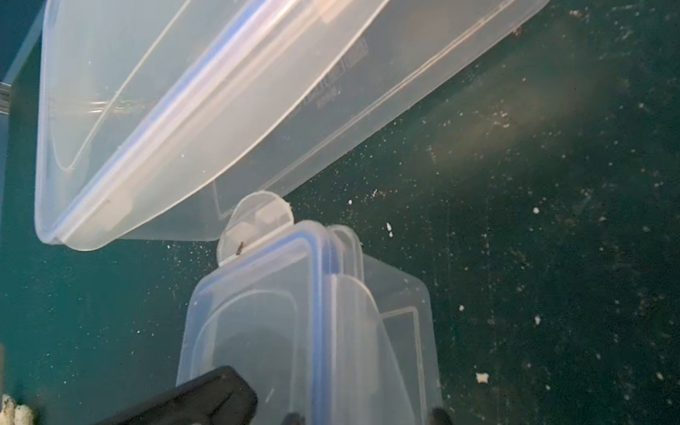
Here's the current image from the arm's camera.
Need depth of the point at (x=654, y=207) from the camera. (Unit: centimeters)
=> about 11.5 cm
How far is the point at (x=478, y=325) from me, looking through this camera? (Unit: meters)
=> about 0.143 m
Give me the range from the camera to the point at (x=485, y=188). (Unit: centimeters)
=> about 14.8 cm
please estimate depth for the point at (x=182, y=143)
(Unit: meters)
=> about 0.135 m
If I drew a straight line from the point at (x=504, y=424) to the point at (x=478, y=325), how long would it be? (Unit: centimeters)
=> about 3.0 cm
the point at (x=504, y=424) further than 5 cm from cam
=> yes
